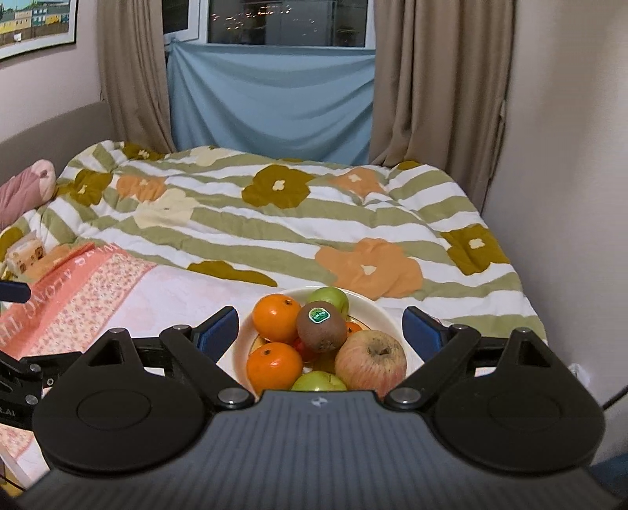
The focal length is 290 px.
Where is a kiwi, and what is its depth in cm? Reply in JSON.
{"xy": [321, 328], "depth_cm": 27.6}
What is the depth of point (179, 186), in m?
1.04
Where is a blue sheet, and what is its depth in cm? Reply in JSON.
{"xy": [273, 101], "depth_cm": 140.3}
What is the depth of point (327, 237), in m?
0.84
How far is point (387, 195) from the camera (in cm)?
111.9
